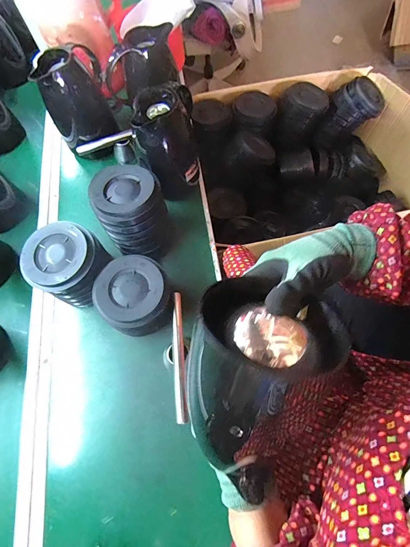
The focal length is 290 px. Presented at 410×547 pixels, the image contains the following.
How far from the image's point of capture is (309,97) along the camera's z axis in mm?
808

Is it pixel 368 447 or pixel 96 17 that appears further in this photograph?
pixel 96 17

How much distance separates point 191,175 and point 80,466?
565mm

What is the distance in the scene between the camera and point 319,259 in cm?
29.3

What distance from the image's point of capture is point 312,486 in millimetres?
351

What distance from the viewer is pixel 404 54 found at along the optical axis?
1.77m

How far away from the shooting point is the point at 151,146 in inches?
21.45

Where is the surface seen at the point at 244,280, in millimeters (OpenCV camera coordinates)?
(42, 7, 304)

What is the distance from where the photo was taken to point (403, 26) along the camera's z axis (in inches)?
66.61

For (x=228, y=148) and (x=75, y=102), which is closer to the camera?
(x=75, y=102)

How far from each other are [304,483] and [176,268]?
387 mm

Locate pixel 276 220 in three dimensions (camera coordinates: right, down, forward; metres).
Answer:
(0.223, -0.166, 0.910)

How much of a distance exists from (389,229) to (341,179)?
0.66 metres

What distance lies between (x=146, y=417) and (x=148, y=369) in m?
0.08

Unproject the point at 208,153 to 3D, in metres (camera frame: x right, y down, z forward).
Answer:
(0.010, -0.326, 0.780)

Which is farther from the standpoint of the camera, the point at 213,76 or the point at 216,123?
the point at 213,76

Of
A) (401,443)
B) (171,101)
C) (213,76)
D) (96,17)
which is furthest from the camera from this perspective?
(213,76)

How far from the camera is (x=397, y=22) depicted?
1691 millimetres

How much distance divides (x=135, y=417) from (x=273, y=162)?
2.347 feet

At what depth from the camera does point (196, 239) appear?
0.62 metres

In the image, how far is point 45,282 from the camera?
0.47 metres

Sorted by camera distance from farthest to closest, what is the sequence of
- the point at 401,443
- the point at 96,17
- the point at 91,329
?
the point at 96,17 > the point at 91,329 > the point at 401,443

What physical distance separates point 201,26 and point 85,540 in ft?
5.40
